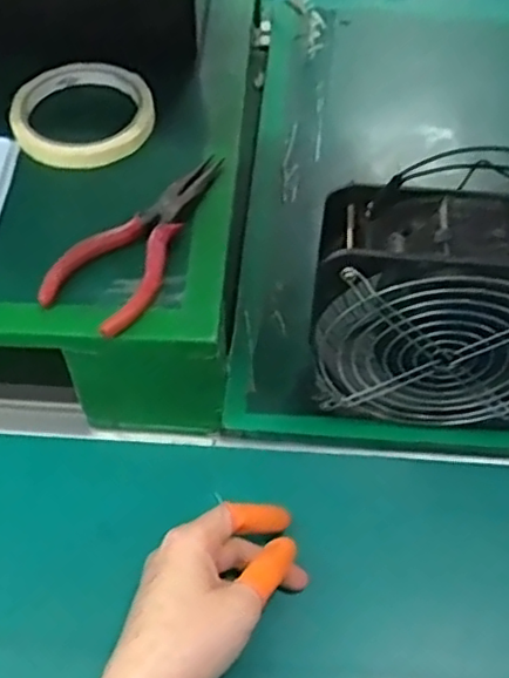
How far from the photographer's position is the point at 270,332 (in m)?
0.53

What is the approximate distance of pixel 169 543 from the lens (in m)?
0.38

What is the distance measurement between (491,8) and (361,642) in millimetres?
723

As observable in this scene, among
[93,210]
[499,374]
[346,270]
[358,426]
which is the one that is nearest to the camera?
[346,270]

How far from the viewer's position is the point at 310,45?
2.371 feet

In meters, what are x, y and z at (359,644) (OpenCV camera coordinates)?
(0.059, 0.173, 0.409)

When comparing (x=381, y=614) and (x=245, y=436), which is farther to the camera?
(x=245, y=436)

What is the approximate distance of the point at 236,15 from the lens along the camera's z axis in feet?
1.96

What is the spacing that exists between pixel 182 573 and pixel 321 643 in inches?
3.93

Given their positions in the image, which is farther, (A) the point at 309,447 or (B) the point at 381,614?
(A) the point at 309,447

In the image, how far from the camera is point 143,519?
1.438 ft

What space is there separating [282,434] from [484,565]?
150mm

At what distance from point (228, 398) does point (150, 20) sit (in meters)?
0.27

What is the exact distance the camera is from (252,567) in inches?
15.30

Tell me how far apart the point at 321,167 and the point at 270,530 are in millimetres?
315

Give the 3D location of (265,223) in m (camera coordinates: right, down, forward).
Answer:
(0.009, -0.090, 0.599)

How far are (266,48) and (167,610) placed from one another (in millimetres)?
564

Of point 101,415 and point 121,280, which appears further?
point 101,415

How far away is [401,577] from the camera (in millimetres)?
437

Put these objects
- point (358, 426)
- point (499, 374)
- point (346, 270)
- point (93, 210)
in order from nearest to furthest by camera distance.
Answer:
point (346, 270) < point (499, 374) < point (358, 426) < point (93, 210)

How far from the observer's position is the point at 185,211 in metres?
0.47

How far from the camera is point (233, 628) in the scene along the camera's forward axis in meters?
0.36

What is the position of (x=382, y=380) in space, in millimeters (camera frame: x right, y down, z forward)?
(75, 25, 438)
